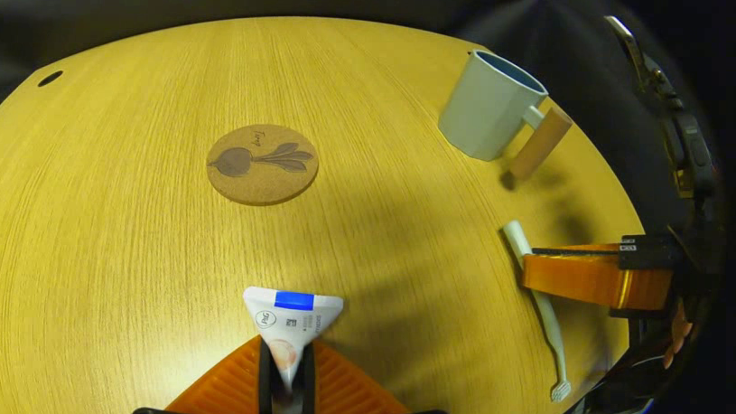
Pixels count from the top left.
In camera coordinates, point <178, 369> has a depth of 10.7 centimetres.
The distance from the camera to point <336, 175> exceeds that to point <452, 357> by 5.6 centimetres.
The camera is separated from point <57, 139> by 15.7 centimetres.
